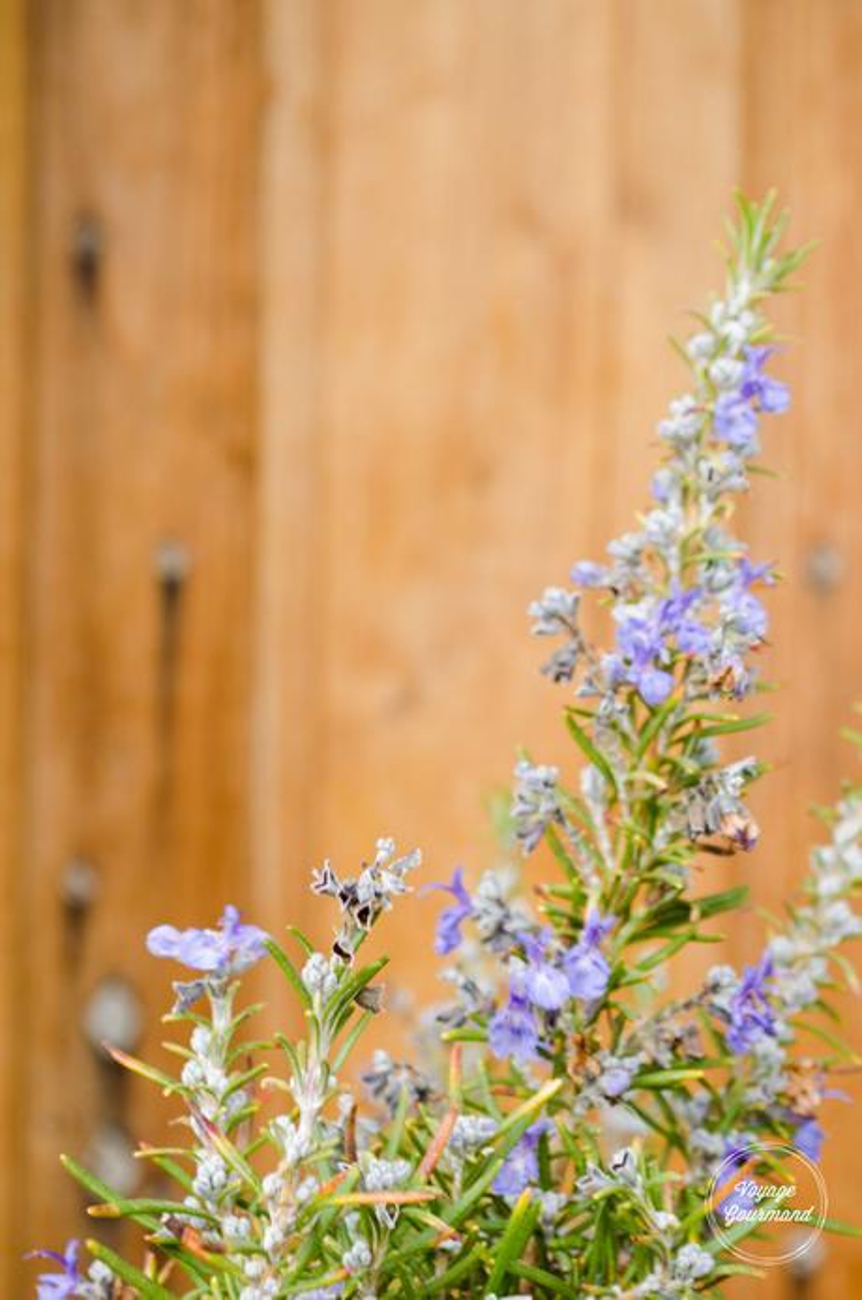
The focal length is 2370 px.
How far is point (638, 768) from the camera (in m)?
0.438
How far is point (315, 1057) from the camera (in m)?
0.384
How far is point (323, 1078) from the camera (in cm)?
38.6
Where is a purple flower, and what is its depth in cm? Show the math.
Location: (210, 945)
Opposite edges: (147, 945), (265, 948)
Apparent span = √((265 - 147)² + (948 - 945)²) = 118 px
Physical span ≈ 2.0 cm
Distance = focal length × physical span / apparent span = 2370 × 2.0 / 118 = 40.2 cm
